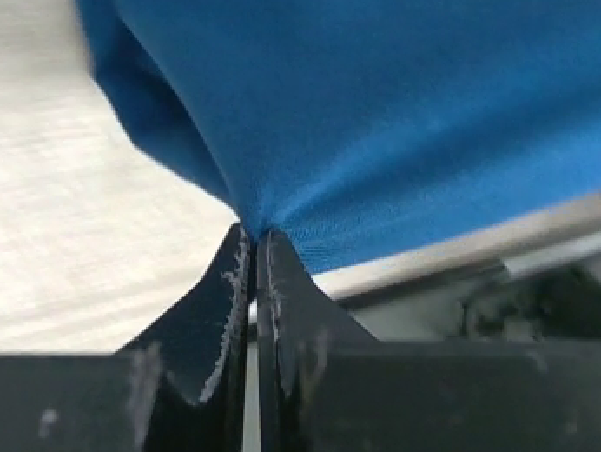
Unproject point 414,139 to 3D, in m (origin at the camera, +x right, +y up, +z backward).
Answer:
(0.028, 0.021, -0.168)

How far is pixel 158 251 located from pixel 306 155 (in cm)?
21.1

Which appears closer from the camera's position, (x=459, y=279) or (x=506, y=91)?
(x=506, y=91)

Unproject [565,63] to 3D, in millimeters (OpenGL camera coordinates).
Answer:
(75, 46, -193)

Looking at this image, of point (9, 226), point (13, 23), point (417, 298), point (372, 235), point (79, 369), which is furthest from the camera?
point (417, 298)

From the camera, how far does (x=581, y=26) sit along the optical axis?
198 mm

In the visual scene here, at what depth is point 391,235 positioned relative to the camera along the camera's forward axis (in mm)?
171

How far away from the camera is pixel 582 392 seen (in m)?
0.03

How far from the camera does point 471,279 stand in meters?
0.48

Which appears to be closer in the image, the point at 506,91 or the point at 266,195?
the point at 266,195

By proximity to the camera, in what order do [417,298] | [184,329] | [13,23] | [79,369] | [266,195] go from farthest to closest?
[417,298]
[13,23]
[266,195]
[184,329]
[79,369]

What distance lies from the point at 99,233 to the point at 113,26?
10.0cm

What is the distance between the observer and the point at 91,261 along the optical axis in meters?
0.33

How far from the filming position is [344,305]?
432mm

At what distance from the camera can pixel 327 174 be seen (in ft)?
0.50

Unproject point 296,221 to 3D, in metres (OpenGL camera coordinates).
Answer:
(-0.001, 0.001, -0.147)

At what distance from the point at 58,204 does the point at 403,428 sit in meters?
0.30

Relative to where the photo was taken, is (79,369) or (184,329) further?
(184,329)

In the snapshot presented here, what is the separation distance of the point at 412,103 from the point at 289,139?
1.38 inches

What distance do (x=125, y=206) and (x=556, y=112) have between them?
210 mm

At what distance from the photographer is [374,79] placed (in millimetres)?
175

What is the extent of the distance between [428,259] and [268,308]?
37.4 centimetres

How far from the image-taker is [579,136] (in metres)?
0.19
